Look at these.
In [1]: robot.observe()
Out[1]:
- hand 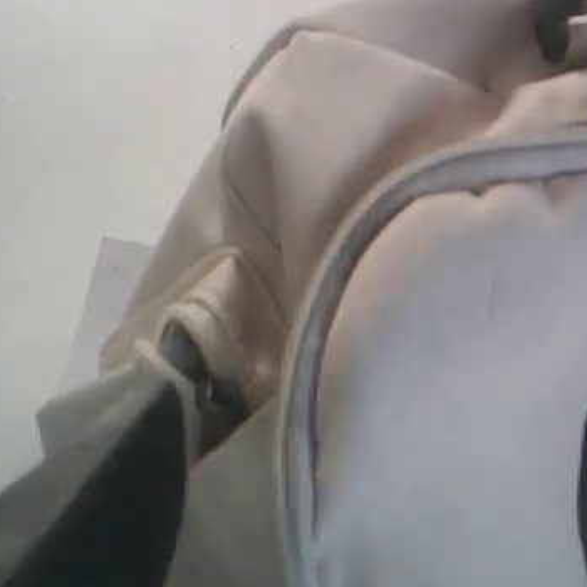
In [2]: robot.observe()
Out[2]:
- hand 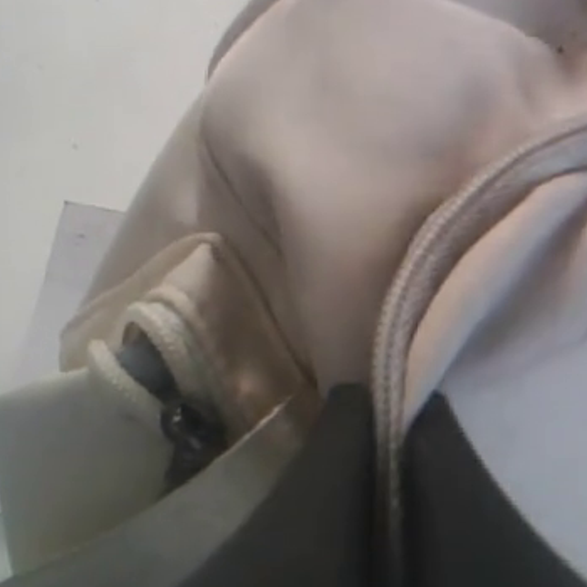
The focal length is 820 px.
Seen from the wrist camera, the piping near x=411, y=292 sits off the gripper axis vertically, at 0.9 in up.
